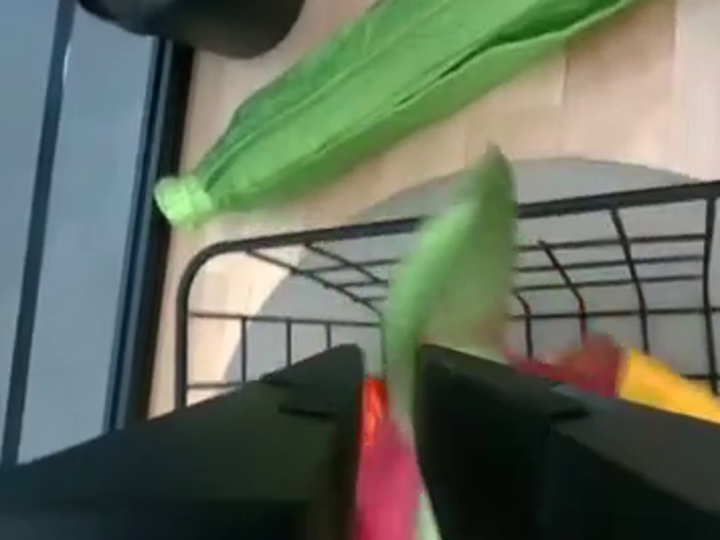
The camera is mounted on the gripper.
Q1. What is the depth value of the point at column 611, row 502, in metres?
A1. 0.054 m

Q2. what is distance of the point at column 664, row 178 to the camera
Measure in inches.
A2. 12.2 in

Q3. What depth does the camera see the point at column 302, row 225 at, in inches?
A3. 15.4 in

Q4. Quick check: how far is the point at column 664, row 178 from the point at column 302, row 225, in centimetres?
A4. 19.5 cm

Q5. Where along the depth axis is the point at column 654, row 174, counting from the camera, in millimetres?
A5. 312 mm

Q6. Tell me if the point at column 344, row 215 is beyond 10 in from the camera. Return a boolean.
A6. true

